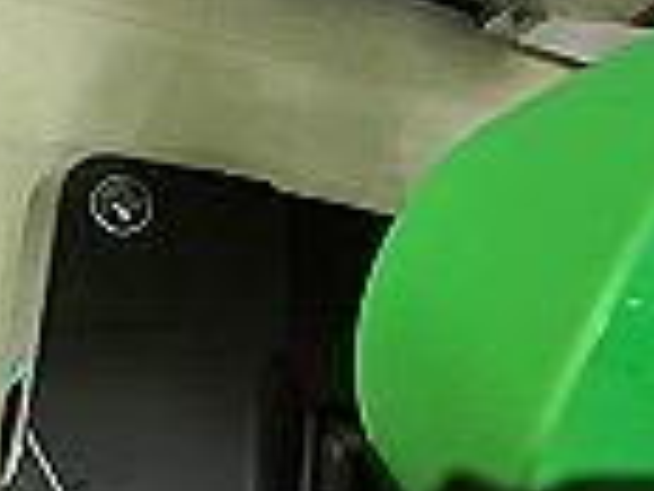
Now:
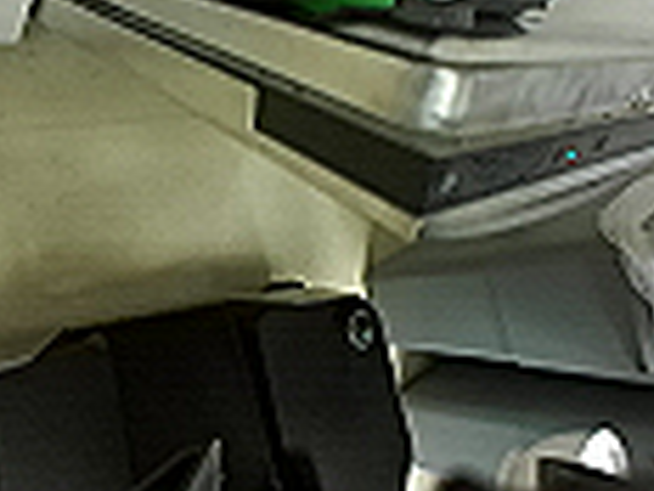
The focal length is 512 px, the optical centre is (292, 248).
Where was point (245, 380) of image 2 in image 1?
hidden
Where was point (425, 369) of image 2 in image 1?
hidden
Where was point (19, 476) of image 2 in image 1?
[188, 267]
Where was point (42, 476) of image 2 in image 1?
[207, 276]
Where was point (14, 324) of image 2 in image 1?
hidden
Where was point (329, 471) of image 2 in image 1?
hidden
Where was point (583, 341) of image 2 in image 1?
out of view
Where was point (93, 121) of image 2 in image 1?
[278, 49]
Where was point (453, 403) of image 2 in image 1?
hidden
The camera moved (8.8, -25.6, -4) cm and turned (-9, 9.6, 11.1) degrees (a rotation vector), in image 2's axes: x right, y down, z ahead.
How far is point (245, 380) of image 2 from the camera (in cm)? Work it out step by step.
In image 1: hidden, so can't triangulate
Depth ~ 69.5 cm
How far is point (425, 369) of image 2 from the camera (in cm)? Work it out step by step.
In image 1: hidden, so can't triangulate
Depth ~ 131.1 cm
